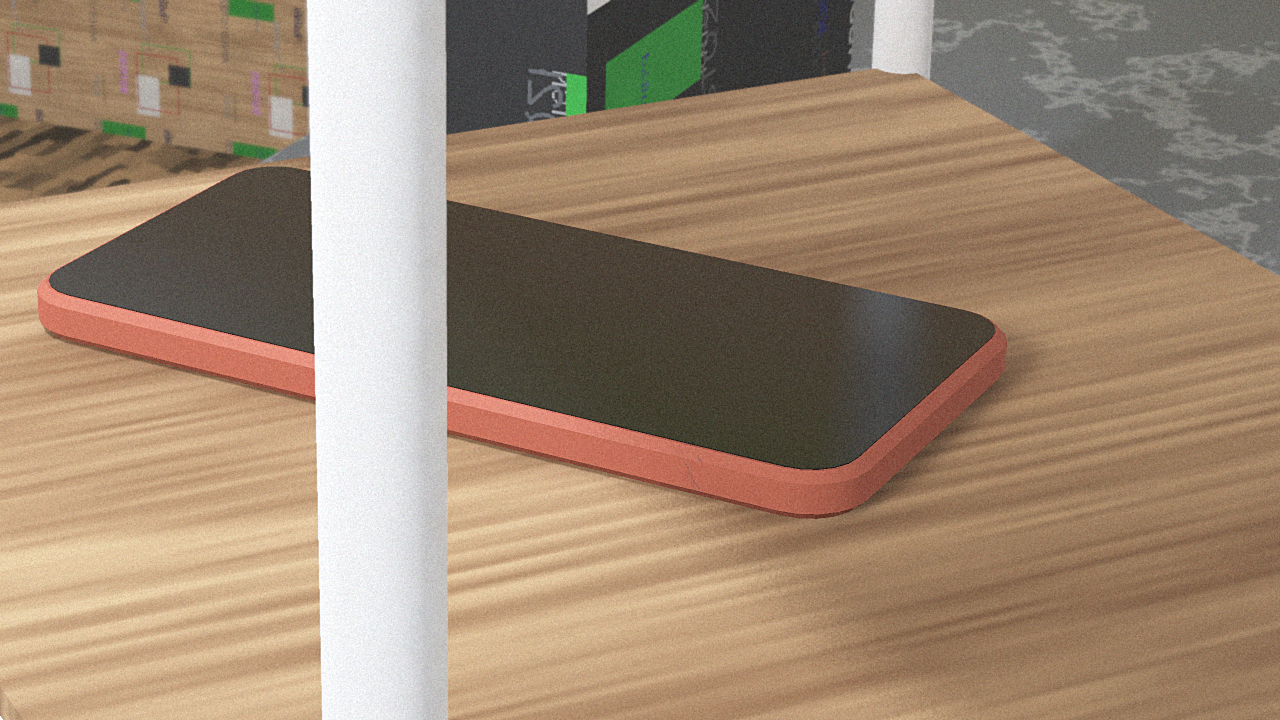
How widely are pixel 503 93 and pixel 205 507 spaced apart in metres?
0.345

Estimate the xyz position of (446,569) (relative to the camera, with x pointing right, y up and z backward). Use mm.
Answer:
(-18, -20, -323)

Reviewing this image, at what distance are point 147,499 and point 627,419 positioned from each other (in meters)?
0.075

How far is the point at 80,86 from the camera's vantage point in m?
3.989

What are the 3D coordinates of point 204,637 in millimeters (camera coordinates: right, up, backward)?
(-61, -39, -478)

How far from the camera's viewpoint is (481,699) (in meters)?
0.463

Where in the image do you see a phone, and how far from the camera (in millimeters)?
(566, 344), 554 millimeters

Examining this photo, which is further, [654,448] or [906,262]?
[906,262]

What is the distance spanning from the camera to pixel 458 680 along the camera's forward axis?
1.535 feet

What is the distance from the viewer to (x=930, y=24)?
708 mm

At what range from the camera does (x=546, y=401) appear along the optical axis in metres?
0.534

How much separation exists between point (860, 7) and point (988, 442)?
3.060 feet

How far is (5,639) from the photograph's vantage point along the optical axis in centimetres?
47.6

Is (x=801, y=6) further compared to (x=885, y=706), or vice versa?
(x=801, y=6)

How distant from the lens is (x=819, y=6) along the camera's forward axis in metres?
0.980

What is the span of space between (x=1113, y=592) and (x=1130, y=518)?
0.083ft

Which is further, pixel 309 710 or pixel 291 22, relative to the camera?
pixel 291 22

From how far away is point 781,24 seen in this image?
95.4cm
